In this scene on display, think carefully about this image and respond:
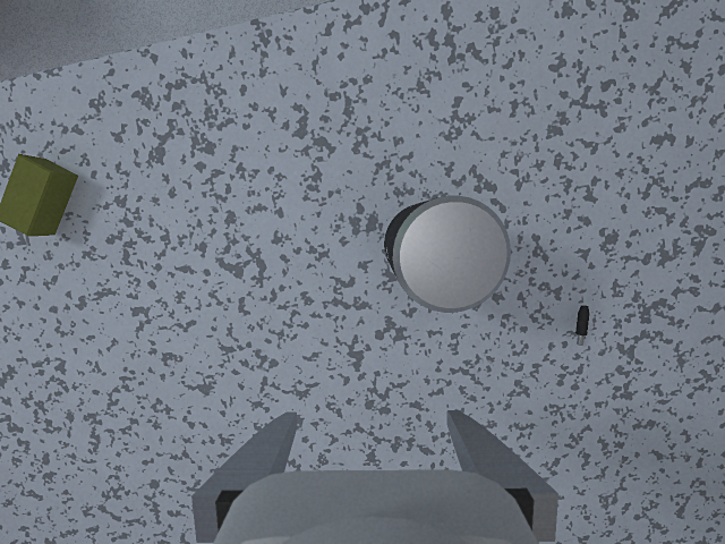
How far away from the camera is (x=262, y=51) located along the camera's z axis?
29.8cm

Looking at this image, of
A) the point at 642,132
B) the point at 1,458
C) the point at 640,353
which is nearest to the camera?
the point at 642,132

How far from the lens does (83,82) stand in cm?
30.3

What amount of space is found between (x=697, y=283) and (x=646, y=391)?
0.373ft

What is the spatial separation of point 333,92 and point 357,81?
0.075 feet

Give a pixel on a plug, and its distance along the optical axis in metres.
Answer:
(582, 324), 0.323 metres

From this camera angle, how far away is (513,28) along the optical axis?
0.962 ft

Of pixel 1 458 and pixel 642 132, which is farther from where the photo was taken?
pixel 1 458

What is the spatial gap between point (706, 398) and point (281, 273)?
1.431ft

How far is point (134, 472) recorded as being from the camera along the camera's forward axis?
361 mm

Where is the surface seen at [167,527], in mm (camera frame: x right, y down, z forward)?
(-210, 274, 371)

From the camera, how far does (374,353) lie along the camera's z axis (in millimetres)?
339

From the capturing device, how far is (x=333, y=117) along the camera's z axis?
0.31m

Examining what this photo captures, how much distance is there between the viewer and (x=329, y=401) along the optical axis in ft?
1.14

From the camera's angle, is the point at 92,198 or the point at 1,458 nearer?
the point at 92,198

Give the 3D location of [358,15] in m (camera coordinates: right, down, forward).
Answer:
(-0.003, -0.218, 0.293)

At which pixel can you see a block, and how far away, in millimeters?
[36, 196], 291 millimeters

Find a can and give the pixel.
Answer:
(448, 253)

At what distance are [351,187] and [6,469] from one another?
46.4cm

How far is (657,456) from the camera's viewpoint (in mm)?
353
